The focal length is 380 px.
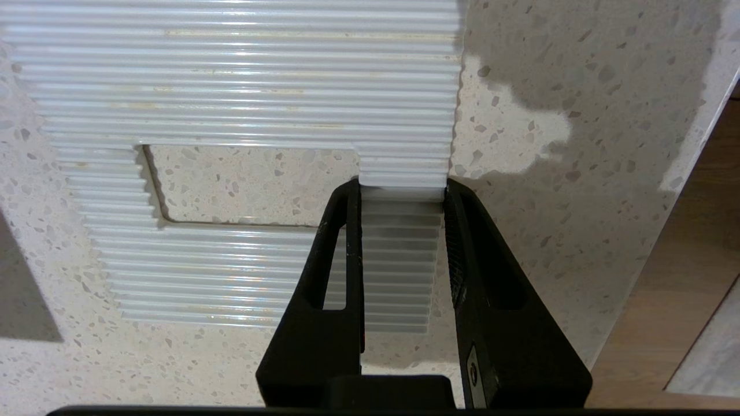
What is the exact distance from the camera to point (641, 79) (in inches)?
4.16

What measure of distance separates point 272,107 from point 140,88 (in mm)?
39

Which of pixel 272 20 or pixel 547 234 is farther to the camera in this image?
pixel 547 234

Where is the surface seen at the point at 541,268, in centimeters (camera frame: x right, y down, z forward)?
(6.3, 2.0, 13.9)

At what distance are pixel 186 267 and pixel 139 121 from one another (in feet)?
0.19

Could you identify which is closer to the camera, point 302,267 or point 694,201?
point 302,267

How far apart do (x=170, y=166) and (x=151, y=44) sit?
0.04 meters

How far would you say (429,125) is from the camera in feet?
0.37

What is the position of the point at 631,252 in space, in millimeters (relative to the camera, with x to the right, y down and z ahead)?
(93, 14, 134)

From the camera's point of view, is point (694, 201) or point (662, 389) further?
point (662, 389)

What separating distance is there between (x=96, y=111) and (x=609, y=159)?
6.25 inches

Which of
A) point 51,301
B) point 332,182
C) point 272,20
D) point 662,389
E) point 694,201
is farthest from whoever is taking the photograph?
point 662,389

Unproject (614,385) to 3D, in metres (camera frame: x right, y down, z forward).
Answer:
(0.776, 0.543, 1.190)

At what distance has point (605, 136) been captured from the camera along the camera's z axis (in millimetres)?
114

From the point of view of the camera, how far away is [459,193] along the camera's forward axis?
117mm

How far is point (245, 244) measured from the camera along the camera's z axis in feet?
0.46

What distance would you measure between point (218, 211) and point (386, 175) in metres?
0.06

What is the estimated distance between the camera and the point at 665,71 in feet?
0.34

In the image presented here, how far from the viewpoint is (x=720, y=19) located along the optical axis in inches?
3.85

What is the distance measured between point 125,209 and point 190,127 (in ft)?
0.14

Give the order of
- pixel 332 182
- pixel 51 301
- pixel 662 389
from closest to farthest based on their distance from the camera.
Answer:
pixel 332 182
pixel 51 301
pixel 662 389

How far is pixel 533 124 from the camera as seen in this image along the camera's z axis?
0.372 ft

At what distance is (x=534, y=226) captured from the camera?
0.13 metres
